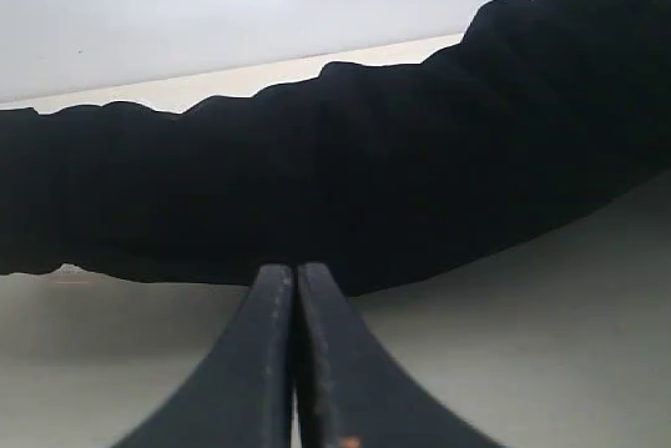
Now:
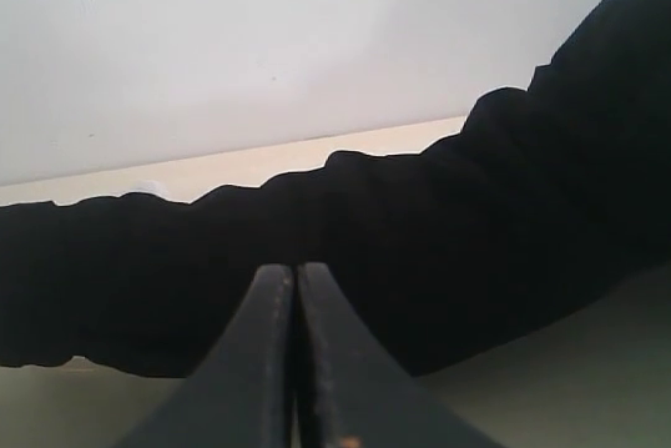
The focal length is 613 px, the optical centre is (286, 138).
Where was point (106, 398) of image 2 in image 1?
[101, 306]
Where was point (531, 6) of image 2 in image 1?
out of view
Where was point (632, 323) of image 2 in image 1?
[627, 234]
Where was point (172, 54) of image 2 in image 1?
out of view
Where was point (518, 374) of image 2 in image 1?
[510, 282]
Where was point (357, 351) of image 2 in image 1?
on the gripper
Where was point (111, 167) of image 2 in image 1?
[101, 85]
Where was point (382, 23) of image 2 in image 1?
out of view
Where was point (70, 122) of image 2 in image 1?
[56, 37]
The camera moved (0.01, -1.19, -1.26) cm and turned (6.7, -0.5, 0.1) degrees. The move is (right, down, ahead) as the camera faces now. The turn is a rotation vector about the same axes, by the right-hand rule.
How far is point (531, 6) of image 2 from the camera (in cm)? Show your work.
In image 1: out of view, so can't triangulate
Estimated depth ~ 66.0 cm
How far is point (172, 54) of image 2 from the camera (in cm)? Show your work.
In image 1: out of view, so can't triangulate
Estimated depth ~ 64.0 cm
